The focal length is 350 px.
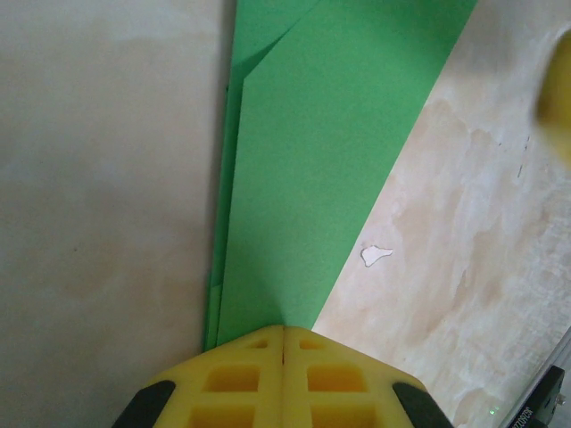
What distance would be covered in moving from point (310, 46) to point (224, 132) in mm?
25

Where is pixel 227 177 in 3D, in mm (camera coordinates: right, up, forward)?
(-11, 8, 71)

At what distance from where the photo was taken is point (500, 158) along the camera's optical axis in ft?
0.507

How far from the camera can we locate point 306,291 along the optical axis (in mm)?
92

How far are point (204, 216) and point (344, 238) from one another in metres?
0.042

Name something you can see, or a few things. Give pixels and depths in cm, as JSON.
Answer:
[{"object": "small white fleck", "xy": [376, 255], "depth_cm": 11.3}, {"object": "paper plane", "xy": [326, 169], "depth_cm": 8.5}]

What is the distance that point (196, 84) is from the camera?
6.4cm

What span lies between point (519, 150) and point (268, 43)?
0.152 metres

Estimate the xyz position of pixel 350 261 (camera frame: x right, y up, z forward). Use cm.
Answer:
(2.1, -1.3, 10.6)

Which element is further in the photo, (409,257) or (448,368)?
(448,368)

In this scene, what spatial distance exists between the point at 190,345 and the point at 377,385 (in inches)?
1.59

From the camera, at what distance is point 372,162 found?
0.311 ft

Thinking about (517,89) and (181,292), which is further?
(517,89)

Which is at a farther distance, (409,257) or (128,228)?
(409,257)

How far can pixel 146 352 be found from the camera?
7.1 cm

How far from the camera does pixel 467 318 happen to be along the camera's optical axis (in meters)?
0.177

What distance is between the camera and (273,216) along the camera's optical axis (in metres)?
0.079

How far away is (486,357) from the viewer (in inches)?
8.34
